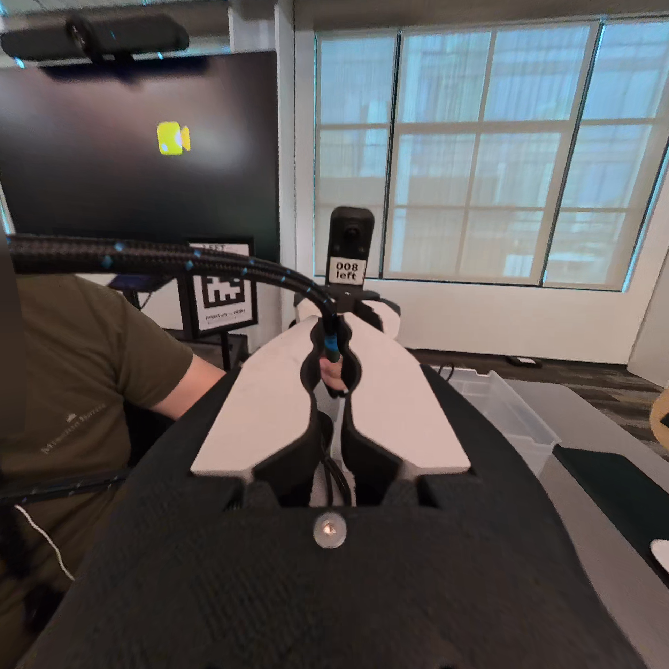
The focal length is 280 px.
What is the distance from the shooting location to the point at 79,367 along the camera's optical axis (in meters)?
0.344

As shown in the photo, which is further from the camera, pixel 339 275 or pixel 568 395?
pixel 568 395

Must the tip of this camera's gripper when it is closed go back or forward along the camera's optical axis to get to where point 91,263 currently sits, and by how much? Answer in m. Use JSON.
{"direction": "back", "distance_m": 0.089}

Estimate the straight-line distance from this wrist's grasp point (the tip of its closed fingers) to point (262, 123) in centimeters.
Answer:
155.2

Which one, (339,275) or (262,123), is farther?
(262,123)

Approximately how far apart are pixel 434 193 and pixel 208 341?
2.402m

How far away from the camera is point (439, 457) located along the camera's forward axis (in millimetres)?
66

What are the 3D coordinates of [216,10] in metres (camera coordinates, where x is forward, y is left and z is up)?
(2.310, 0.968, 2.663)

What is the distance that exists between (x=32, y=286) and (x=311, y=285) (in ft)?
1.299

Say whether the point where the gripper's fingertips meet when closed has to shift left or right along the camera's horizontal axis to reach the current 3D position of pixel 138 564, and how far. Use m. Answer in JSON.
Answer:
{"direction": "left", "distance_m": 0.033}

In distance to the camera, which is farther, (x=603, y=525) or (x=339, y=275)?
(x=603, y=525)

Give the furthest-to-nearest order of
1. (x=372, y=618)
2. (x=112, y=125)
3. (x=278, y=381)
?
1. (x=112, y=125)
2. (x=278, y=381)
3. (x=372, y=618)

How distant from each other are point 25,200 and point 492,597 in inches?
98.76

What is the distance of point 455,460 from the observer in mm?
66

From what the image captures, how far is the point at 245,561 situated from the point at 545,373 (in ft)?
10.686

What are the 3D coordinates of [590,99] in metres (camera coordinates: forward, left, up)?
(2.319, -2.115, 1.942)

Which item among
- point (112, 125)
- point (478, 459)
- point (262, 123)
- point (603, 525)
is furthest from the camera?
point (112, 125)

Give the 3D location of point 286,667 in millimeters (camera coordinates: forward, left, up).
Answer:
(37, 6, -44)

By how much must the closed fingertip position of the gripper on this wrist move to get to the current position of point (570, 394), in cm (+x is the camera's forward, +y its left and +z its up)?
(53.0, -57.0, -15.3)

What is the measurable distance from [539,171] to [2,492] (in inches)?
137.62

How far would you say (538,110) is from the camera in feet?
7.832

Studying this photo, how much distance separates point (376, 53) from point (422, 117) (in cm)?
64.4

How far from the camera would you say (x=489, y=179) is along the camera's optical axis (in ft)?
8.462

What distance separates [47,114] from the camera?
1442 mm

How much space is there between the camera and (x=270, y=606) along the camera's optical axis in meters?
0.042

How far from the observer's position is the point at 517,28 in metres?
2.250

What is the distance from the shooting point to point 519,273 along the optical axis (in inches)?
108.30
